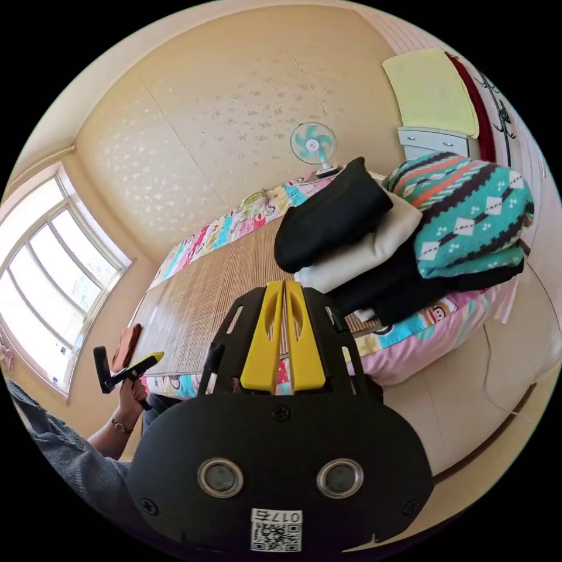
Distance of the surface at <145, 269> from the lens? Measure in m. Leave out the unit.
1.69
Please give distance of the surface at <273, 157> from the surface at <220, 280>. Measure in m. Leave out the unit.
1.25
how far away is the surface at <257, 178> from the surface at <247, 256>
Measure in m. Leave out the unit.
1.03
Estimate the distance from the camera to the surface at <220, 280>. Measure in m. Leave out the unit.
0.77
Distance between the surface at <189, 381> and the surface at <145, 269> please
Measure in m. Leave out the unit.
1.95
